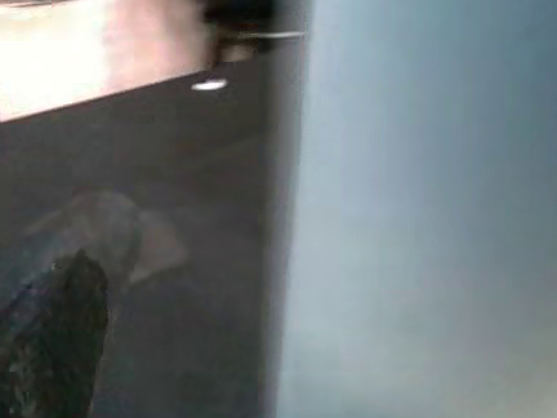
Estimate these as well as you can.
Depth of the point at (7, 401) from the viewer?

roughly 2.5 in

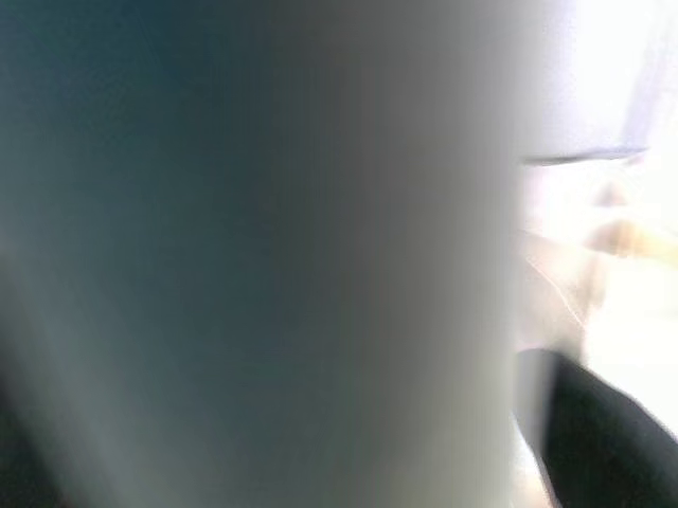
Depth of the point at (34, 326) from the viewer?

roughly 2.4 in

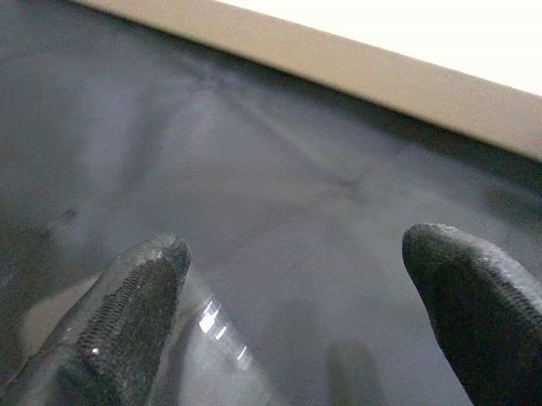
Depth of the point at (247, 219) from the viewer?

roughly 7.3 in

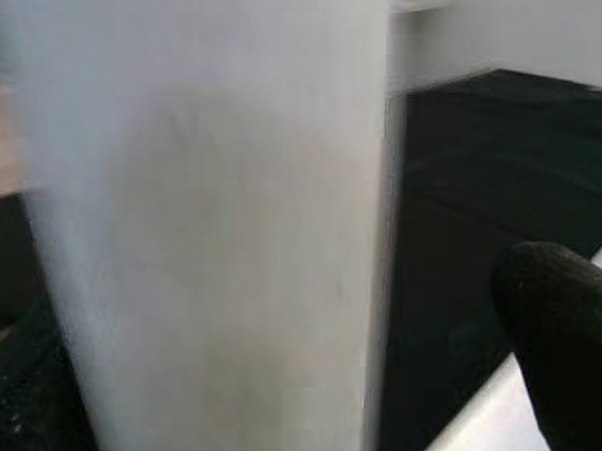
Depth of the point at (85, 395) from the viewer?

roughly 2.5 in

